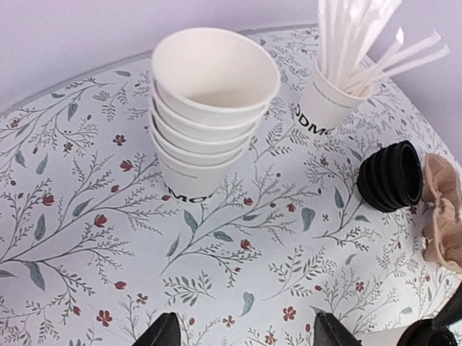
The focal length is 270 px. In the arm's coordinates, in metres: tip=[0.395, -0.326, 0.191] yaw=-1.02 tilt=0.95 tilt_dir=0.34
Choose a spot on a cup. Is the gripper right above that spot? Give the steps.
Cup: at (217, 79)
Spot straight below the gripper: (196, 320)
Gap right in the picture ~ -0.012 m (measured parallel to the ground, though from here the point appears right of the landing spot)
Gap up in the picture ~ 0.173 m
Picture right, in the arm's axes = (cos(yaw), sin(yaw)) = (cos(-1.02), sin(-1.02)) = (0.523, -0.852)
Picture up, in the arm's axes = (-sin(yaw), cos(yaw)) = (0.852, 0.523)
Move = gap right * picture right + gap up * picture up = -0.012 * (0.523, -0.852) + 0.173 * (0.852, 0.523) = (0.141, 0.101) m
New position = tip + move = (0.395, -0.326) + (0.141, 0.101) = (0.536, -0.225) m
Distance to move = sqrt(0.141**2 + 0.101**2) = 0.173 m
Lined up (within 0.02 m)? 0.173 >= 0.02, so no
